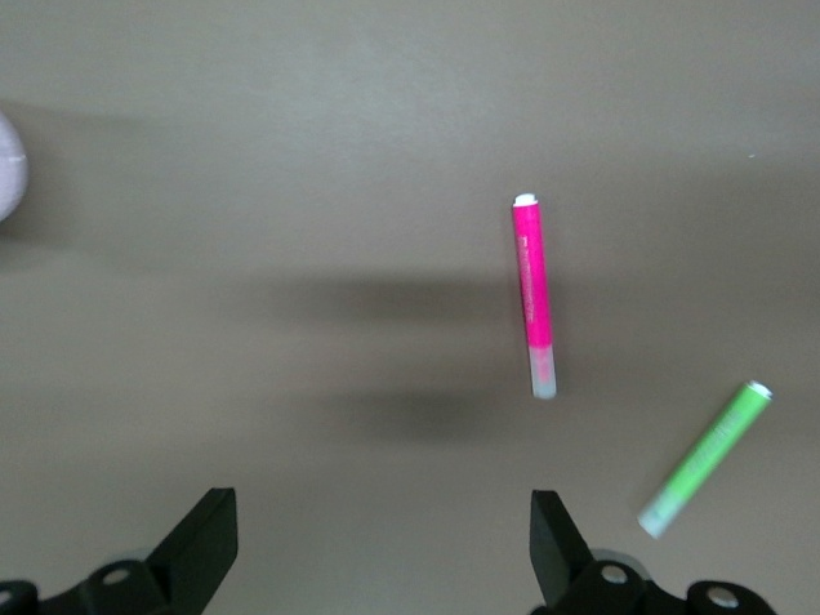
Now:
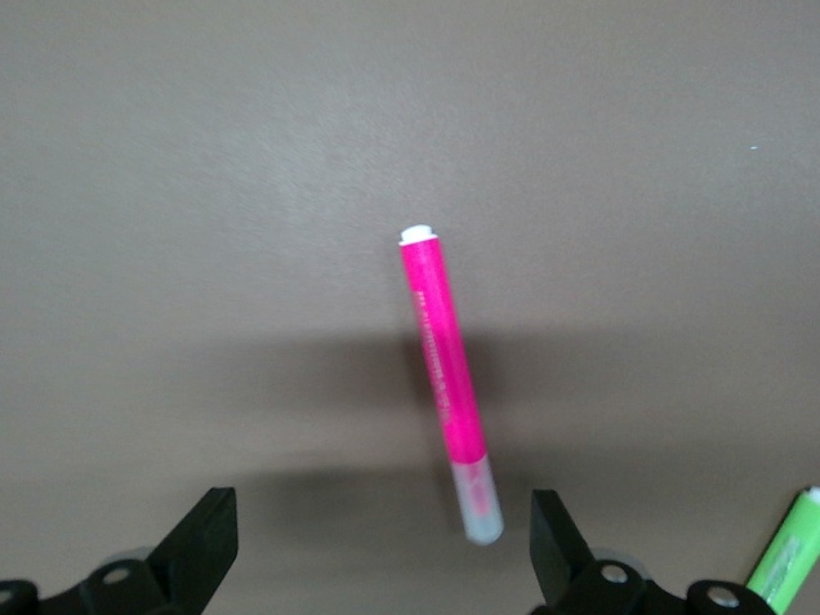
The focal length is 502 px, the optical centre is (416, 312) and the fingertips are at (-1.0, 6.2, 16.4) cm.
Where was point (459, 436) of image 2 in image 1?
[537, 329]
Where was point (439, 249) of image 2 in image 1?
[539, 211]
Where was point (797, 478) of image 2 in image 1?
[743, 374]
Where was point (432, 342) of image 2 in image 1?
[528, 270]
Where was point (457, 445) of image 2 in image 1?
[535, 335]
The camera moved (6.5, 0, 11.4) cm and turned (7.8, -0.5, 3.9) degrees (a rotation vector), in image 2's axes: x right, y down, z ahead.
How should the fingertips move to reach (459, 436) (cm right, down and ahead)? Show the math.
In image 1: (537, 329)
Lens distortion: small
Without the rotation = (537, 329) rotated by (-7.8, 0.5, -3.9) degrees = (546, 390)
Shift in x = 546 − 459 = 87 px
Pixels from centre = 546 − 416 = 130 px
Depth = (focal length × move right − pixels from centre × move ahead) ÷ shift = (502 × 6.5 − 130 × 11.4) ÷ 87 = (3263 − 1482) ÷ 87 = 1781 ÷ 87 = 20.5 cm
Right of the camera = (x − centre x) × depth ÷ focal length = (459 − 416) × 20.5 ÷ 502 = 1.8 cm
Down from the camera = (y − centre y) × depth ÷ focal length = (436 − 312) × 20.5 ÷ 502 = 5.1 cm
From the fingertips = (right, down, depth) − fingertips = (1.8, 5.1, 20.5) − (-1.0, 6.2, 16.4) = (2.8, -1.1, 4.1) cm
Between the fingers? no
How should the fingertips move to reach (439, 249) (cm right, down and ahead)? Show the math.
In image 1: (539, 211)
Lens distortion: small
Without the rotation = (539, 211) rotated by (-7.8, 0.5, -3.9) degrees = (537, 272)
Shift in x = 537 − 439 = 98 px
Pixels from centre = 537 − 416 = 121 px
Depth = (focal length × move right − pixels from centre × move ahead) ÷ shift = (502 × 6.5 − 121 × 11.4) ÷ 98 = (3263 − 1379.4) ÷ 98 = 1883.6 ÷ 98 = 19.2 cm
Right of the camera = (x − centre x) × depth ÷ focal length = (439 − 416) × 19.2 ÷ 502 = 0.9 cm
Down from the camera = (y − centre y) × depth ÷ focal length = (249 − 312) × 19.2 ÷ 502 = -2.4 cm
From the fingertips = (right, down, depth) − fingertips = (0.9, -2.4, 19.2) − (-1.0, 6.2, 16.4) = (1.9, -8.6, 2.8) cm
Between the fingers? no
